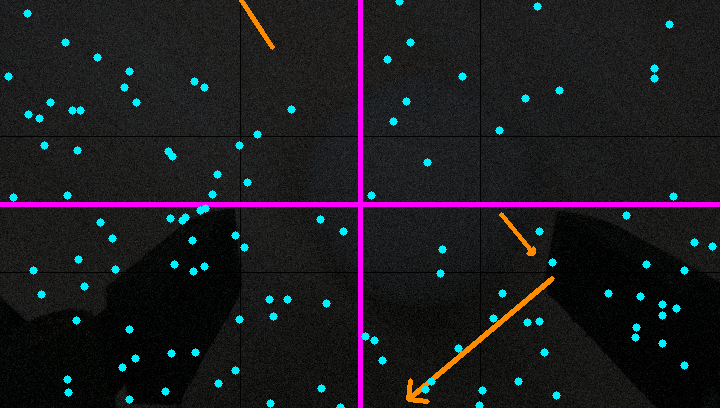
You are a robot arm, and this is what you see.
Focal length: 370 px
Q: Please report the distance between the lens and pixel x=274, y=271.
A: 5.5 in.
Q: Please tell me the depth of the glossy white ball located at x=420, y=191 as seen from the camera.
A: 3.9 in.
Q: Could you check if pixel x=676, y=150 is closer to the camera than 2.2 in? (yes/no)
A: No.
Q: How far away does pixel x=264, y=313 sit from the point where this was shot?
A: 5.6 in.
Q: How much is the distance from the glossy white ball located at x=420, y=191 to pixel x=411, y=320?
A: 2.4 in.
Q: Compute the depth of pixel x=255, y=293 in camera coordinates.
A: 5.6 in.
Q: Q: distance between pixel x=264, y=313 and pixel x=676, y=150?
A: 6.3 in.
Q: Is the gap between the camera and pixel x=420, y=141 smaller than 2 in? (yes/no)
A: No.
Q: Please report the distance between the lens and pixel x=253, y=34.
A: 5.1 in.
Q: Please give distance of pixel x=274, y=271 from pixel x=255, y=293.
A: 0.5 in.
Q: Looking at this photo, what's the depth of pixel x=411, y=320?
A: 5.5 in.
